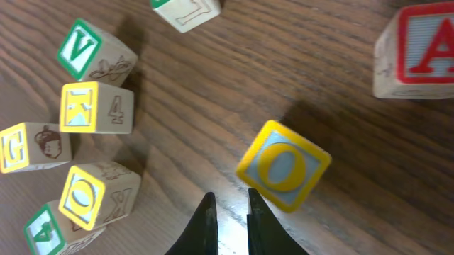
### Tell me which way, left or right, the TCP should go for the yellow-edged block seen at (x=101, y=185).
Left.

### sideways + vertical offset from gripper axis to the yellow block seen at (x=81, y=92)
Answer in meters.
Left 0.086 meters, then up 0.033 meters.

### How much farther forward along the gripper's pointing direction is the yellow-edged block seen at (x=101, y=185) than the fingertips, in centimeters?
3.0 centimeters.

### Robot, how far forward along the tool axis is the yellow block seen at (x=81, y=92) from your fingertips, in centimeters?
6.1 centimeters.

